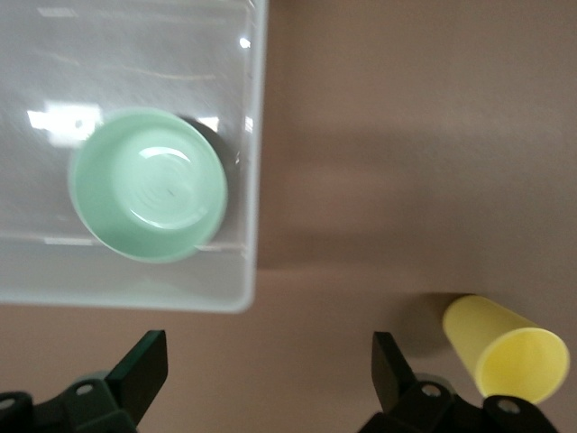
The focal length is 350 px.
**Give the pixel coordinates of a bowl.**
<149, 184>

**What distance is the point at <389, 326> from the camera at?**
36.0 cm

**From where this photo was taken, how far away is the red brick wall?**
I can't answer that: there isn't a red brick wall in the photo.

